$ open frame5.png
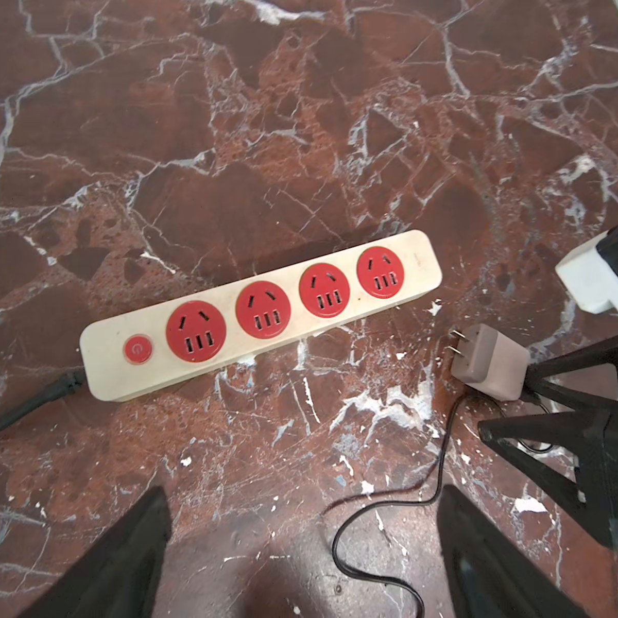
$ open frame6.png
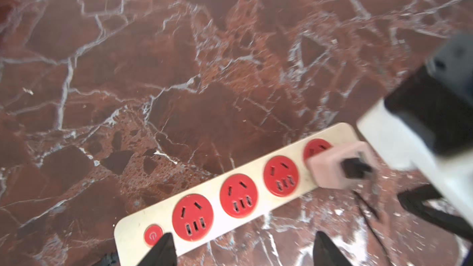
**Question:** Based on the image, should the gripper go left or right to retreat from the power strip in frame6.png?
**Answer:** Right.

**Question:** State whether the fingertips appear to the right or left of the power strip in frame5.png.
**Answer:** Right.

